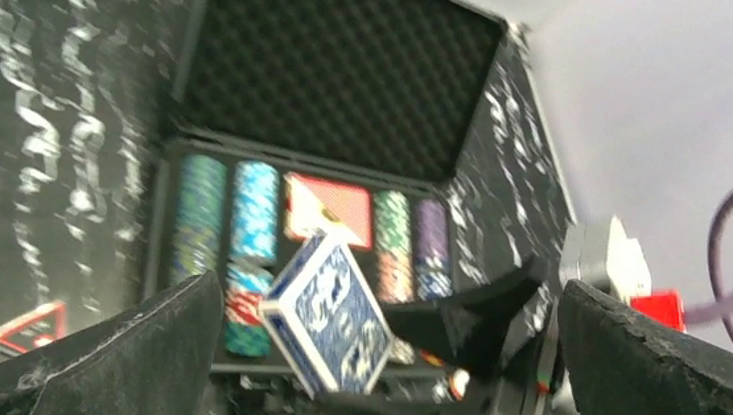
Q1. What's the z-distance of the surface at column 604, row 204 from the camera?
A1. 35.0 in

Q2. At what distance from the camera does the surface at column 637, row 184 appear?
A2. 33.1 in

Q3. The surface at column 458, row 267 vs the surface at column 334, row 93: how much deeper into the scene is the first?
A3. 4.6 in

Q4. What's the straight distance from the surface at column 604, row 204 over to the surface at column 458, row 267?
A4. 12.5 in

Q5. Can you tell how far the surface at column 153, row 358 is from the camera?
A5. 4.1 in

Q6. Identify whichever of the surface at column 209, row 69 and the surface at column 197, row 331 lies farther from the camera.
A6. the surface at column 209, row 69

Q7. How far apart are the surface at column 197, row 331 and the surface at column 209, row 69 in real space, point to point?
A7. 18.3 in

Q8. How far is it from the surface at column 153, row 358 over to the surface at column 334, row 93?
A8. 20.8 in

